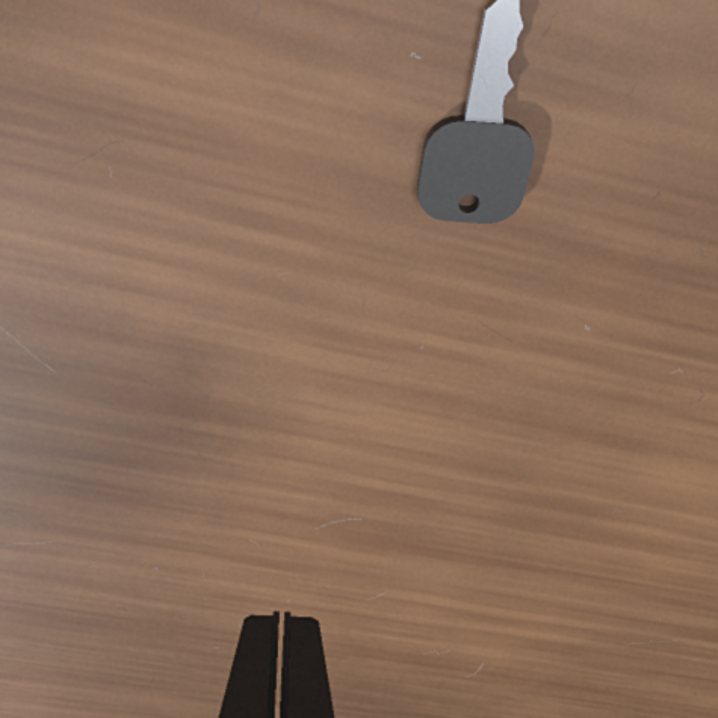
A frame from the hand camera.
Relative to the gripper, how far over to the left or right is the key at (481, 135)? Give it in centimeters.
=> right 3.5 cm
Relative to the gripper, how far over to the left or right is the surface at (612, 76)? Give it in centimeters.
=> right 5.7 cm
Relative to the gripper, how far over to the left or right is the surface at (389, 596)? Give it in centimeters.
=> right 2.5 cm
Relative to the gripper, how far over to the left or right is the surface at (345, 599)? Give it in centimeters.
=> right 1.3 cm
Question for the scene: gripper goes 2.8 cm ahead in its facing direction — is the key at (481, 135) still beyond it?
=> yes
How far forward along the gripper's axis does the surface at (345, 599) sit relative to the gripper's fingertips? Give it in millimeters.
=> 76 mm
